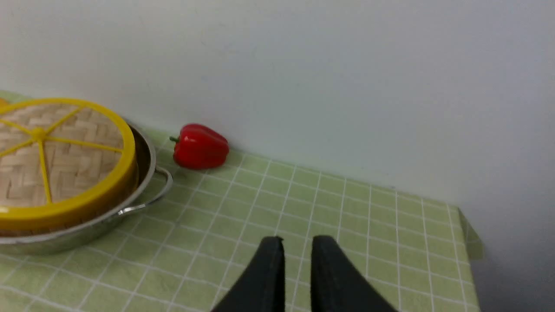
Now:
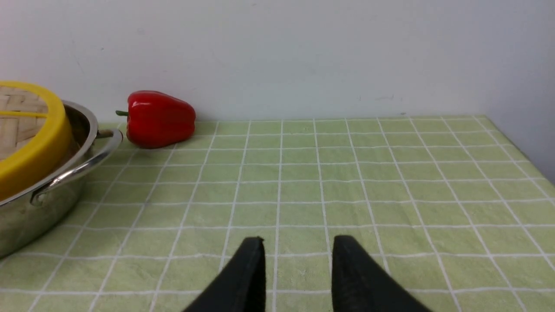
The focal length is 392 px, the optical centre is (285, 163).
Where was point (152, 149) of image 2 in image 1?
[189, 170]
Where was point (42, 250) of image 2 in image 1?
[101, 247]
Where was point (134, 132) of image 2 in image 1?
[179, 157]
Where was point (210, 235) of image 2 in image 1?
[215, 266]
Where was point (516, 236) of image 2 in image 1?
out of view
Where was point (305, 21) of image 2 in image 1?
[332, 105]
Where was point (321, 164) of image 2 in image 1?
[311, 222]
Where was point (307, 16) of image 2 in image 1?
[334, 101]
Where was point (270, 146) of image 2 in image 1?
[278, 192]
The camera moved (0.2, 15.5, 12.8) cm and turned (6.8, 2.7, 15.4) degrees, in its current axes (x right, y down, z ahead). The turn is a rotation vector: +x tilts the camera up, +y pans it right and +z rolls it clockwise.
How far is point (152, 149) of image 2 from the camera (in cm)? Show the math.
In image 1: (189, 170)
Lens distortion: small
Corrected for the turn = (189, 170) rotated by (-6.8, -2.7, -15.4) degrees = (180, 245)
Parallax in y = 245 − 149 = 96 px
Pixels from centre = 245 − 163 = 82 px
Depth = (focal length × move down − pixels from centre × move ahead) / parallax = (392 × 15.5 − 82 × 12.8) / 96 = (6076 − 1049.6) / 96 = 5026.4 / 96 = 52.4 cm
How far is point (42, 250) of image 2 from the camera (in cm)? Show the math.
In image 1: (101, 247)
Lens distortion: small
Corrected for the turn = (101, 247) rotated by (-6.8, -2.7, -15.4) degrees = (107, 351)
Parallax in y = 351 − 250 = 101 px
Pixels from centre = 351 − 163 = 188 px
Depth = (focal length × move down − pixels from centre × move ahead) / parallax = (392 × 15.5 − 188 × 12.8) / 101 = (6076 − 2406.4) / 101 = 3669.6 / 101 = 36.3 cm
